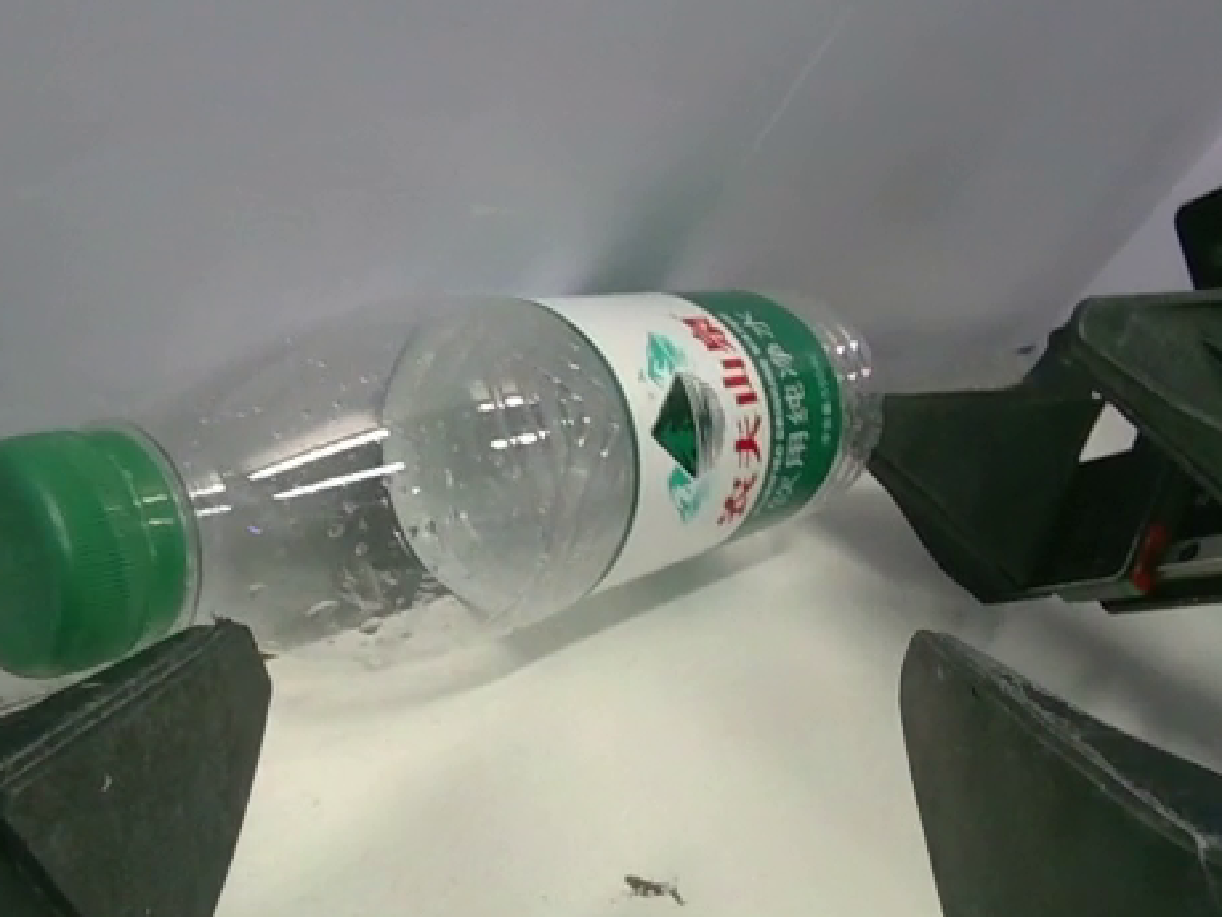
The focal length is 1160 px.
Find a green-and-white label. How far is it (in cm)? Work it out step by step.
Position in the image: (718, 365)
Edge pixels: (681, 295), (729, 538)
Size in pixels = √((729 − 681)² + (538 − 295)²) = 248 px
Real size ≈ 5.2 cm
Distance = focal length × real size / size in pixels = 1160 × 5.2 / 248 = 24.3 cm
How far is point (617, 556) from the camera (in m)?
0.21
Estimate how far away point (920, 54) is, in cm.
30.5
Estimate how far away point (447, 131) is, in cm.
19.8
